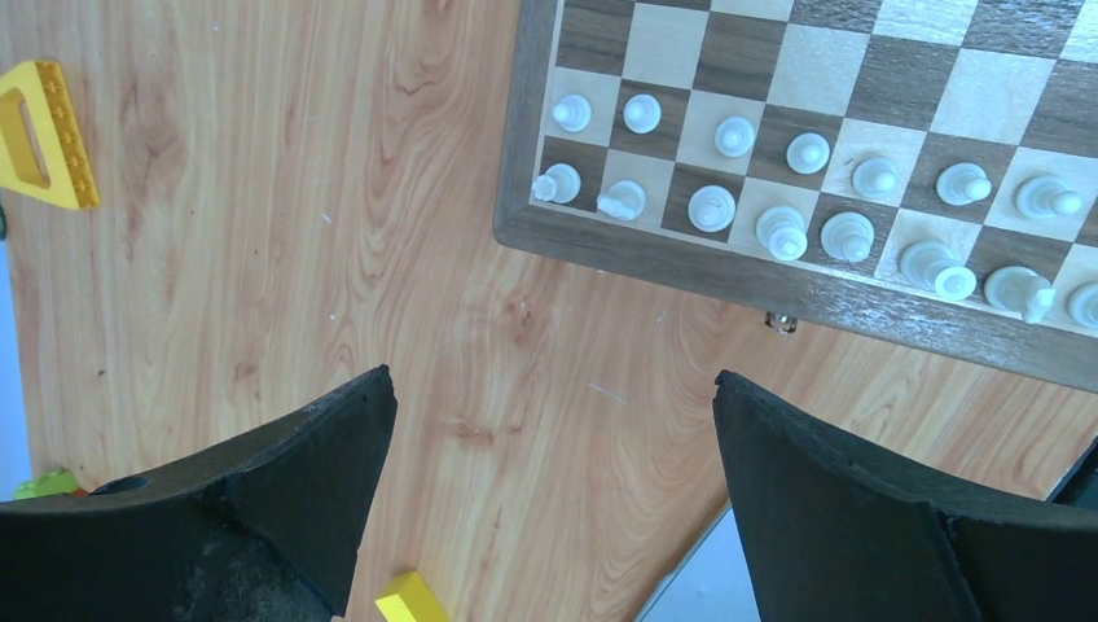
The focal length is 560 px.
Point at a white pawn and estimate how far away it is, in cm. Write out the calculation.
Position in the image: (962, 187)
Edges: (939, 196), (985, 173)
Size in pixels = √((985 - 939)² + (196 - 173)²) = 51 px
Real size ≈ 1.8 cm
Distance = focal length × real size / size in pixels = 560 × 1.8 / 51 = 19.8 cm
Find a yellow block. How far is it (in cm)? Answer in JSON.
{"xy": [33, 84], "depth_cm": 36.4}
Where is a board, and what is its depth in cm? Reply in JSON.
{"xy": [931, 84], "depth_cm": 20.8}
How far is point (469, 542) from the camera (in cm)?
38.5
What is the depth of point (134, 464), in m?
0.481
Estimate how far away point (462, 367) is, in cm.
34.3
